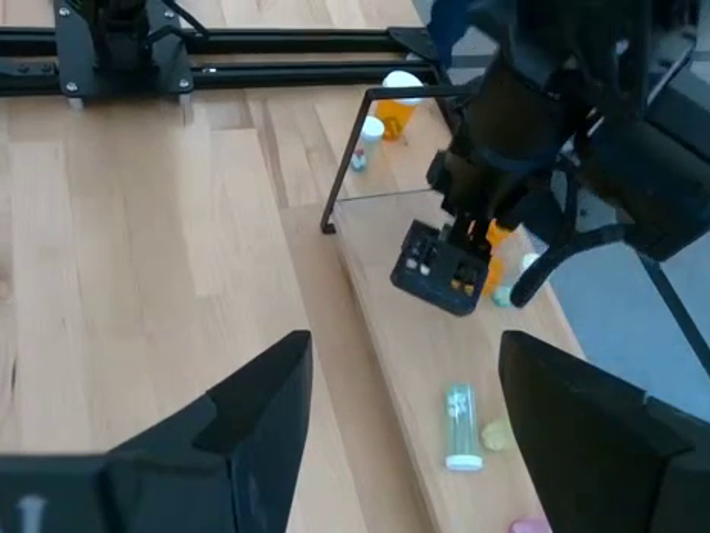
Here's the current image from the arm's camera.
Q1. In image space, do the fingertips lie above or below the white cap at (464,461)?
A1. above

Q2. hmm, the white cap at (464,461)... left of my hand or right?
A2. right

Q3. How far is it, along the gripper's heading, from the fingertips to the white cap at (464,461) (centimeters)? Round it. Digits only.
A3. 21

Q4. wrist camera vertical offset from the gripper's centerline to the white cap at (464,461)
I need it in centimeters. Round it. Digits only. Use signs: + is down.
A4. +22

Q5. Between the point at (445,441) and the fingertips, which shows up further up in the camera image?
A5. the fingertips

